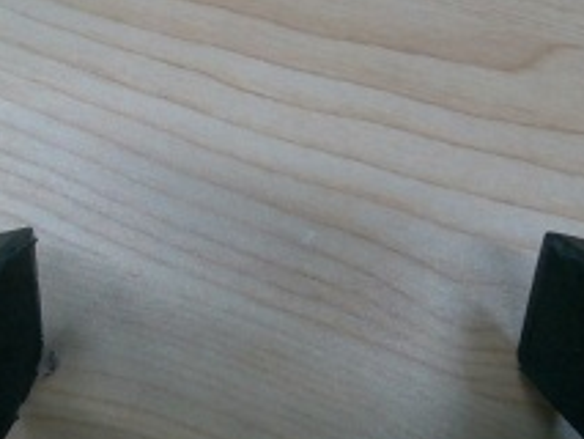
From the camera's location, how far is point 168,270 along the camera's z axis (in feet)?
0.35

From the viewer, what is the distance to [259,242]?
11.2 centimetres

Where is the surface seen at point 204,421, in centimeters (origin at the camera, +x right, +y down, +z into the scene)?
(-1.5, 3.3, 9.6)

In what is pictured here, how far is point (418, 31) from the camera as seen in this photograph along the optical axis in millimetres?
142

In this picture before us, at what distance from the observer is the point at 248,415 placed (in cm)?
9.7

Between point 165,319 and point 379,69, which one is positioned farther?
point 379,69

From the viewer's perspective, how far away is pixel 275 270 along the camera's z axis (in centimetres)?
11.0

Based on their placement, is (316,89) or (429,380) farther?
(316,89)

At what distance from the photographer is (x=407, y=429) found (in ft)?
0.32

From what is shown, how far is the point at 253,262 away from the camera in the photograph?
0.361 ft

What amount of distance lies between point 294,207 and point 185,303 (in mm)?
28

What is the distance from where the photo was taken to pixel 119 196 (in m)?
0.11

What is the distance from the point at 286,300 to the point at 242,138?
36 mm

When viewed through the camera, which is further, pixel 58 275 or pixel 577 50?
pixel 577 50

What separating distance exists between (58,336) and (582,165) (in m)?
0.11

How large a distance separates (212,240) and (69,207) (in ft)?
0.09

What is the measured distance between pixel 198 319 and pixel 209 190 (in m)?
0.03

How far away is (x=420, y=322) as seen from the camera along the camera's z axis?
0.11m

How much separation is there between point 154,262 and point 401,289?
0.04 metres

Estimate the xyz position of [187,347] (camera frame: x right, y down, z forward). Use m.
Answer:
(-0.018, 0.022, 0.101)

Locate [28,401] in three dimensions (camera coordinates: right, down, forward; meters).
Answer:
(-0.044, 0.031, 0.094)
